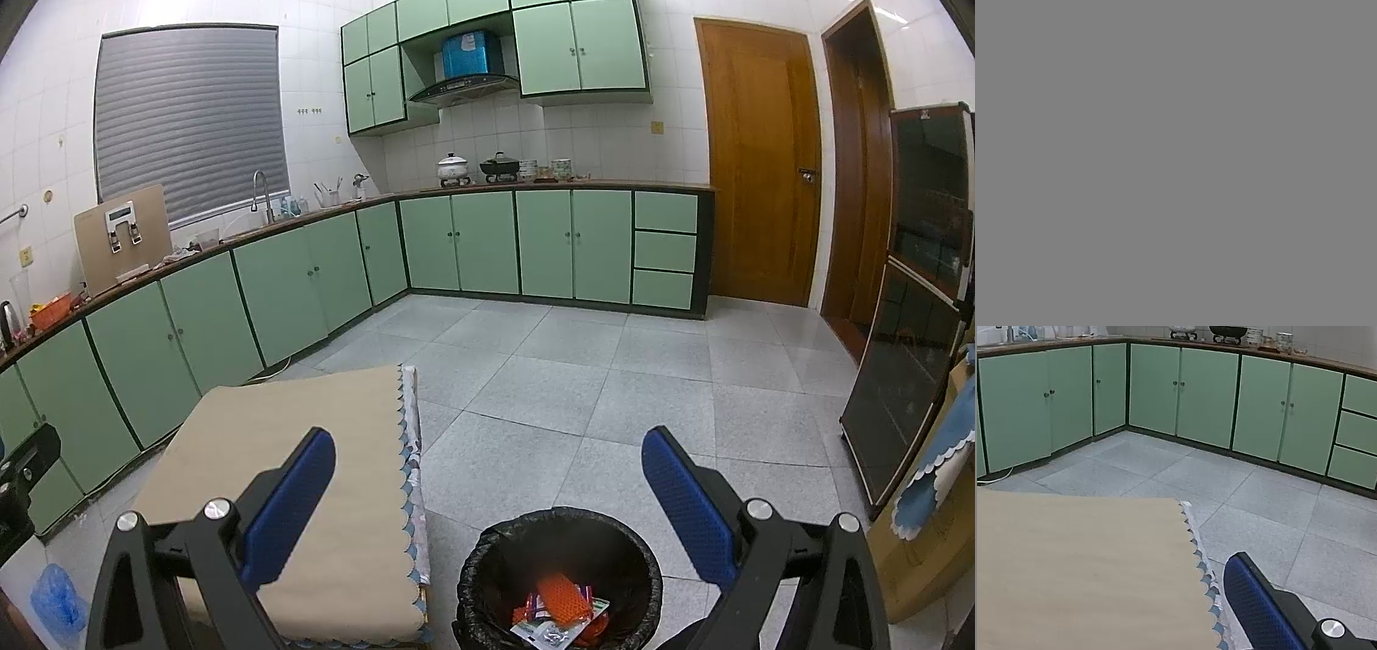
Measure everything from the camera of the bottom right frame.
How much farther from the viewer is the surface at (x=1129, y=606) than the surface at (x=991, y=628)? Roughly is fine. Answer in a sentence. Relative to the surface at (x=991, y=628), the surface at (x=1129, y=606) is further back by 10 cm.
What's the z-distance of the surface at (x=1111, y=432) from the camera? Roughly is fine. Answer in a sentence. The camera is separated from the surface at (x=1111, y=432) by 277 cm.
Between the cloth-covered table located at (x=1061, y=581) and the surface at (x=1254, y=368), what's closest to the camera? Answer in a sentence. Looking at the cloth-covered table located at (x=1061, y=581) and the surface at (x=1254, y=368), what sits nearer the lens is the cloth-covered table located at (x=1061, y=581).
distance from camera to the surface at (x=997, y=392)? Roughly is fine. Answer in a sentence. Seen from the camera, the surface at (x=997, y=392) lies at a depth of 168 cm.
